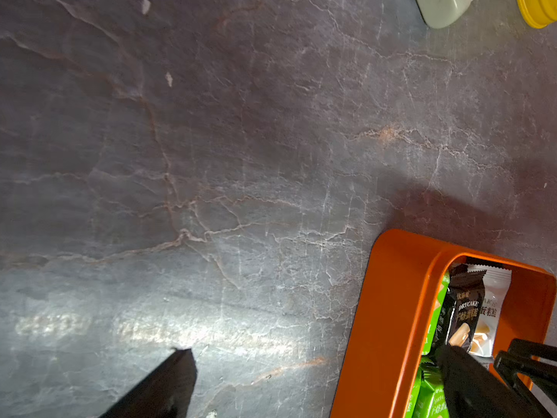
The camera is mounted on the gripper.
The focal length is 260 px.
Along the direction of approach, how far does the white packet near (x=498, y=277) lie ahead of the tips?
~135mm
sideways move needed to align with the white packet near (x=498, y=277)?
Right 175mm
